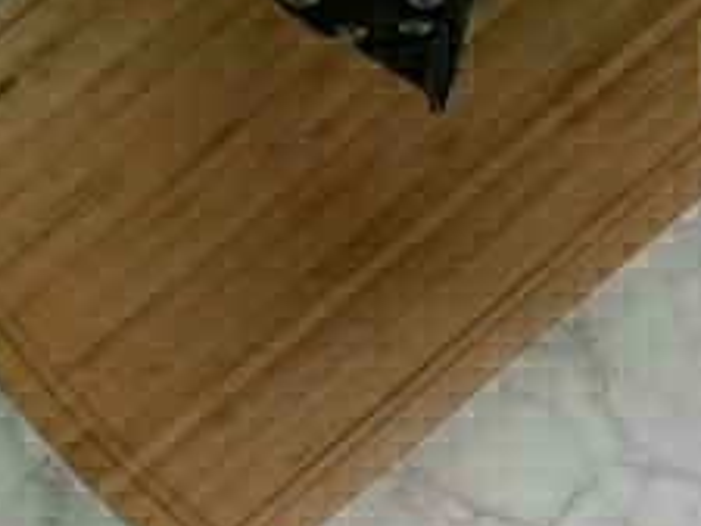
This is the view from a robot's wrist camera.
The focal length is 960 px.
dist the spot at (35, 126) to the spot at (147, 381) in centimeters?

approx. 13.4cm

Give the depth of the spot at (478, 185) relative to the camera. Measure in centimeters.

approx. 44.3cm

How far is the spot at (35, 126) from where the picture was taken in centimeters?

approx. 46.6cm

